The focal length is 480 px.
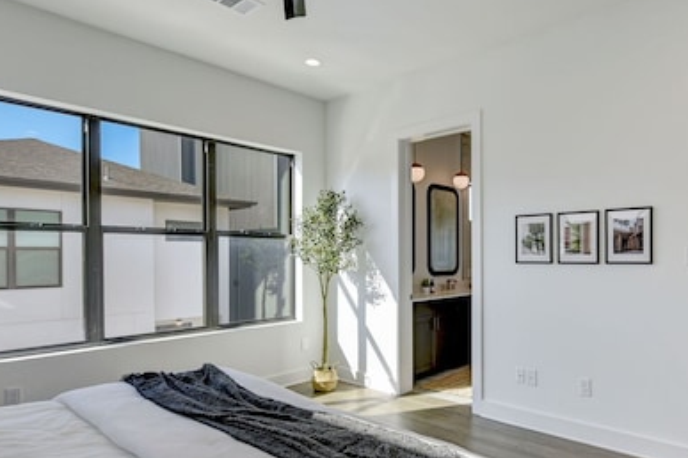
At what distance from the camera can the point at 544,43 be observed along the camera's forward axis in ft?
11.2

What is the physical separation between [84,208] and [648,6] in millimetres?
4221

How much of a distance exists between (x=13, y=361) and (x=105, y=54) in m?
2.26

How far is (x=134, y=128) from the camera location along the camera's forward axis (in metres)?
4.26

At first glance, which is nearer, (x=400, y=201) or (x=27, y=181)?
(x=27, y=181)

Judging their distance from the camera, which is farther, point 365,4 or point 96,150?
point 96,150

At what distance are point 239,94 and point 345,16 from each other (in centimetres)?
160

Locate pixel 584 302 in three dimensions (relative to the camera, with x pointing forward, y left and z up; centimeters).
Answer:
(310, -171, -52)

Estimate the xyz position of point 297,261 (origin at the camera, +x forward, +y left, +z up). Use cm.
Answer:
(510, 42, -36)

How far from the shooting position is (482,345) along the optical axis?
371 centimetres

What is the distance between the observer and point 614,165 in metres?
2.99

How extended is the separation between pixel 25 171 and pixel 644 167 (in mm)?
4212

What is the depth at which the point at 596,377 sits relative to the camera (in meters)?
2.99

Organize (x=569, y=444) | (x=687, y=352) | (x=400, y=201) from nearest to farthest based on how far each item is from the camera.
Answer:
(x=687, y=352) → (x=569, y=444) → (x=400, y=201)

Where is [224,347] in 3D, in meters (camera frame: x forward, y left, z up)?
(4.50, 1.01, -1.08)

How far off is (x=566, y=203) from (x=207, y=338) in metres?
3.20

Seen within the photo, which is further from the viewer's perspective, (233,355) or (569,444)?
(233,355)

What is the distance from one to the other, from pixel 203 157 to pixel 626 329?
3756 mm

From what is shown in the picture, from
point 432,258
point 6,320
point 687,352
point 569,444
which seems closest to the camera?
point 687,352

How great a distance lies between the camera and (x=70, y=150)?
13.1 feet

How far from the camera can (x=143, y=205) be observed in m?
4.29

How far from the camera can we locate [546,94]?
134 inches

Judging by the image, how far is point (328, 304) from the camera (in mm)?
5192
